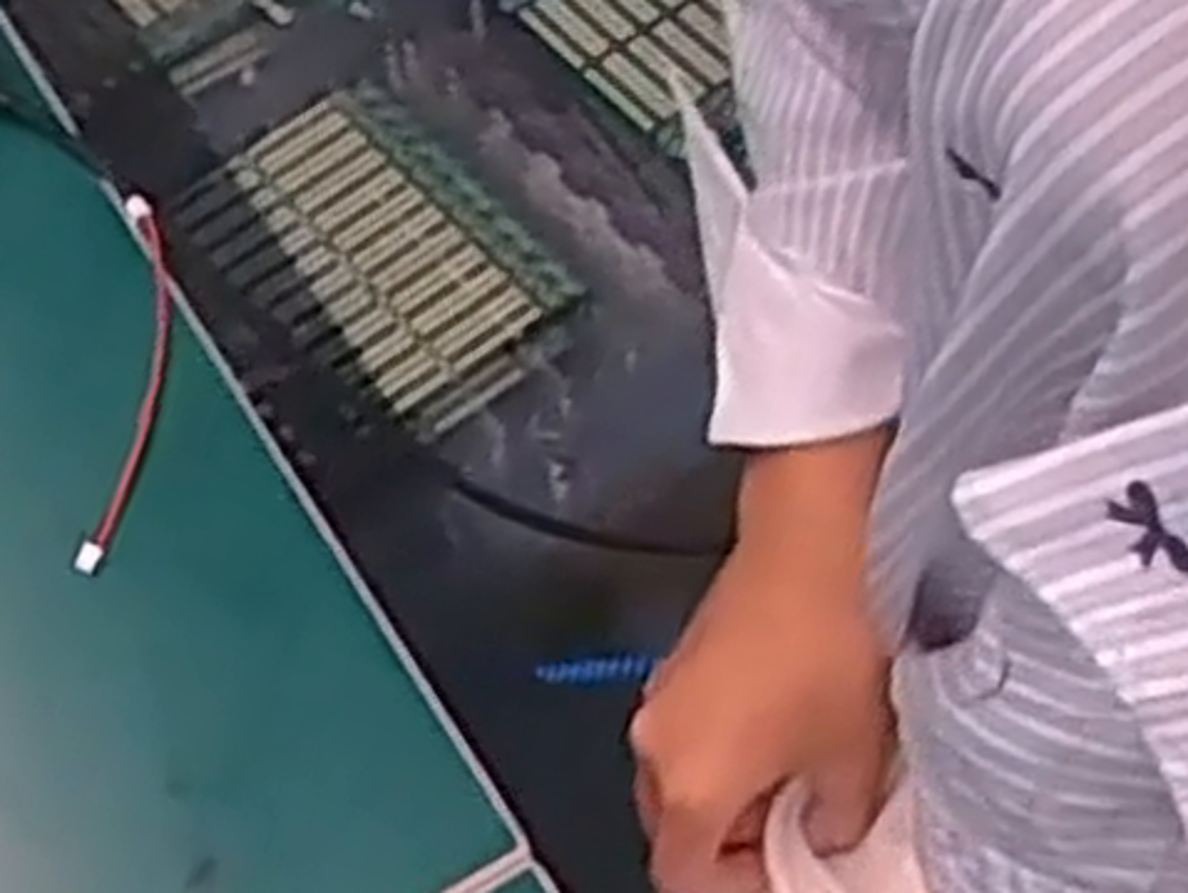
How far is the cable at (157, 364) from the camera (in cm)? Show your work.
Edge pixels: (150, 200), (98, 574)
Physical size ≈ 11.4 cm
Size in pixels = sqrt((150 - 98)^2 + (574 - 200)^2) = 378 px
Focal length ≈ 1950 px
Distance from the camera = focal length * physical size / size in pixels = 1950 * 11.4 / 378 = 58.8 cm
